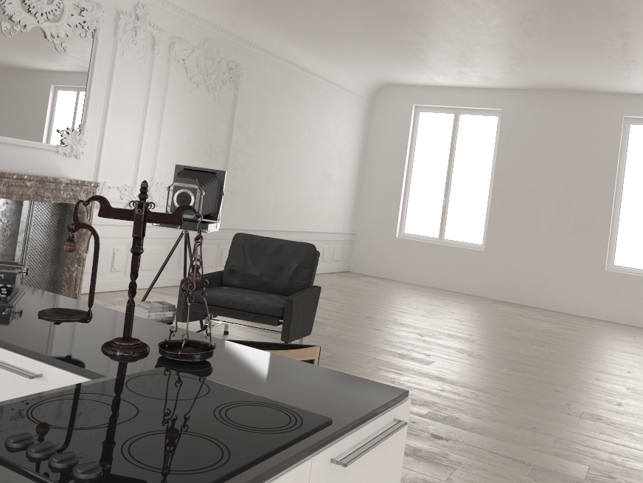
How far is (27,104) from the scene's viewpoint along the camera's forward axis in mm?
6221

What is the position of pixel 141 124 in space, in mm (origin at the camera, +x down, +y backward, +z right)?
(-1369, -7564, -2116)

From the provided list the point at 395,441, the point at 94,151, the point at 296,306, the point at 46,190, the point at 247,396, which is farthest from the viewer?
the point at 94,151

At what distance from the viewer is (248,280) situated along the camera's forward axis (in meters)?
5.95

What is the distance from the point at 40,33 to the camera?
619 centimetres

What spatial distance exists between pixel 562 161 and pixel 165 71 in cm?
712

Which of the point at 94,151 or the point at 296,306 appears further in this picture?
the point at 94,151

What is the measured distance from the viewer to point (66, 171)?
6.76 meters

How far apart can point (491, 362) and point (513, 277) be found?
5.48 metres

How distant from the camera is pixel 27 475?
43.0 inches

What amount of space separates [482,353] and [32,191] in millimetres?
4725

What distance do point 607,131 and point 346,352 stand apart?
7290 mm

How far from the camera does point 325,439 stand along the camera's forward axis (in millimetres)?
1432

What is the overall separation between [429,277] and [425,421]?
809cm

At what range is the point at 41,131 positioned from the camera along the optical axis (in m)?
6.41

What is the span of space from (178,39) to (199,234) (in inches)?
258

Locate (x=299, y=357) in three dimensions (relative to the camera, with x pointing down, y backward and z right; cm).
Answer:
(47, -275, -9)

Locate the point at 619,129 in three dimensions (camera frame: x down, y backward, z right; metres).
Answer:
(-1.89, -10.89, 5.05)

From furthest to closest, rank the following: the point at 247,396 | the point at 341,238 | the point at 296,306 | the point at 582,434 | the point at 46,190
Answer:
the point at 341,238 > the point at 46,190 > the point at 296,306 > the point at 582,434 > the point at 247,396

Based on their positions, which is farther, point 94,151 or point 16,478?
point 94,151

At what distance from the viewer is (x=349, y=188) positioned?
500 inches

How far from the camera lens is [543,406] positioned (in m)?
5.26

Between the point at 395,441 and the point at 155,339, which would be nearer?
the point at 395,441
